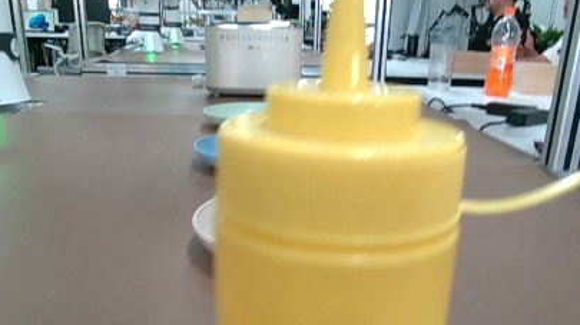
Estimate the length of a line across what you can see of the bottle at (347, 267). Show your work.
Actual size ≈ 5.5 cm
Endpoints: (215, 262), (452, 271)
Size in pixels = √((452 − 215)² + (271 − 262)²) = 237 px
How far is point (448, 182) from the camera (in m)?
0.12
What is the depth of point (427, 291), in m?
0.12
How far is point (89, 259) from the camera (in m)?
0.45
